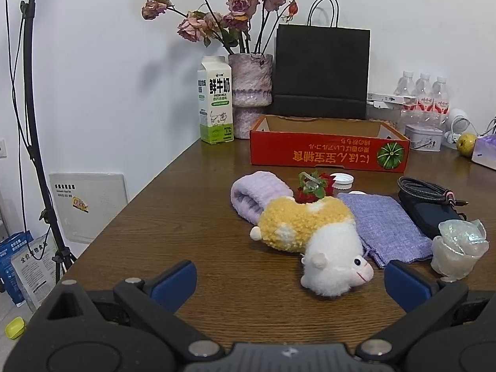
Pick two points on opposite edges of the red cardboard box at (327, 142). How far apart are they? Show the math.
Physical size ≈ 32.1 cm
Opposite edges: (250, 139), (408, 147)
Size in the image = √((408 − 250)² + (147 − 139)²) = 158 px
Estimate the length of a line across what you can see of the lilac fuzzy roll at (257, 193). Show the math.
Physical size ≈ 7.1 cm
Opposite edges: (236, 210), (277, 178)
Size in the image = √((277 − 236)² + (210 − 178)²) = 52 px
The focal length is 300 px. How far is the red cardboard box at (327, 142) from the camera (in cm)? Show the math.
Distance from the camera = focal length × physical size ÷ size in the image = 300 × 32.1 ÷ 158 = 60.9 cm
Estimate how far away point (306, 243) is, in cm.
29.7
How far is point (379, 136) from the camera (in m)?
0.769
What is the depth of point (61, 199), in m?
0.986
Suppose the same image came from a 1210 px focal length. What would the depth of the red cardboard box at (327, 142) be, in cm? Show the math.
Distance from the camera = focal length × physical size ÷ size in the image = 1210 × 32.1 ÷ 158 = 245.8 cm
